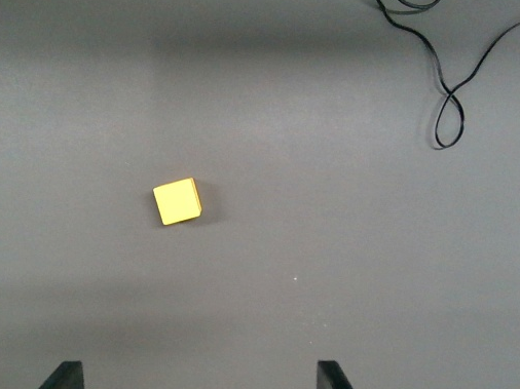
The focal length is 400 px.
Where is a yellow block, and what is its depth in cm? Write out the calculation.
Pixel: (178, 201)
Edge pixels: (158, 206), (197, 196)
Apparent span = √((197 - 158)² + (206 - 196)²) = 40 px
Real span ≈ 5.2 cm
Distance = focal length · real span / apparent span = 400 · 5.2 / 40 = 52.0 cm
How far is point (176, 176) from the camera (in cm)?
55.9
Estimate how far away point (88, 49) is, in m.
0.532
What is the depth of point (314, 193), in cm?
56.4
